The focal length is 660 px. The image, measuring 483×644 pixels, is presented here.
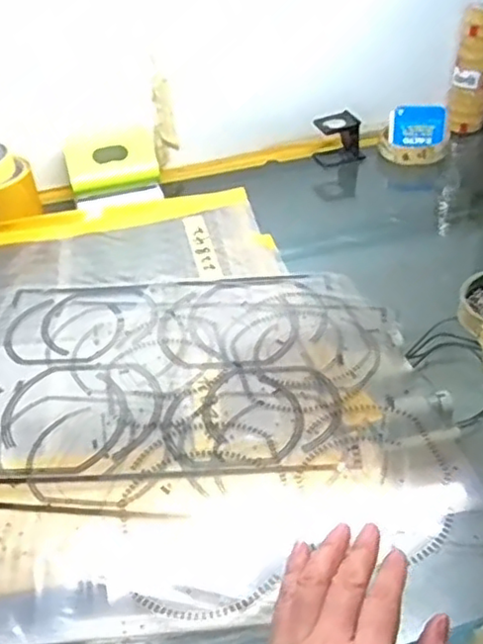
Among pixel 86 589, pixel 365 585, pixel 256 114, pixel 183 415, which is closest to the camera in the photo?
pixel 365 585

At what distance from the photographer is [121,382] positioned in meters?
0.516

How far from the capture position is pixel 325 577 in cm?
34.5

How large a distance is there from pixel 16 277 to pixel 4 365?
0.446 feet

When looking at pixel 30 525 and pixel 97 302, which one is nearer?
pixel 30 525

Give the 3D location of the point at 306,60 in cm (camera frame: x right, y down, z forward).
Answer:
(9.4, -38.0, 97.0)

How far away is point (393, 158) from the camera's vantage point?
0.830 meters

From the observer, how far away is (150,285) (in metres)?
0.623

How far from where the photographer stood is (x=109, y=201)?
76.1 cm

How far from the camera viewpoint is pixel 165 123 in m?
0.808

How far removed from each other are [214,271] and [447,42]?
0.469 m

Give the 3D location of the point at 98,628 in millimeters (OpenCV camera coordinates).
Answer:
(-80, 173, 362)

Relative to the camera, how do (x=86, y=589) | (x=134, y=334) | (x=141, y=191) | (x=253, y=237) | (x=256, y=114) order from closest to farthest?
1. (x=86, y=589)
2. (x=134, y=334)
3. (x=253, y=237)
4. (x=141, y=191)
5. (x=256, y=114)

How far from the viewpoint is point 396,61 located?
0.894 metres

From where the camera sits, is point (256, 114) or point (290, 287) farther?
point (256, 114)

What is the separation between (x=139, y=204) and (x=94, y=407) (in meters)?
0.320

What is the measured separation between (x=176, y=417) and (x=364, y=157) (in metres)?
0.507

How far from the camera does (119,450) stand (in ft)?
1.509

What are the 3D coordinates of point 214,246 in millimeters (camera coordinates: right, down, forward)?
(-28, -76, 665)

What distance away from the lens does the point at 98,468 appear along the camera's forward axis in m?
0.447

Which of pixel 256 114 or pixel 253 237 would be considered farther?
pixel 256 114

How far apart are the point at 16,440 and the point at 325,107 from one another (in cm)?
74.6

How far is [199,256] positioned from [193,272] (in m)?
0.028
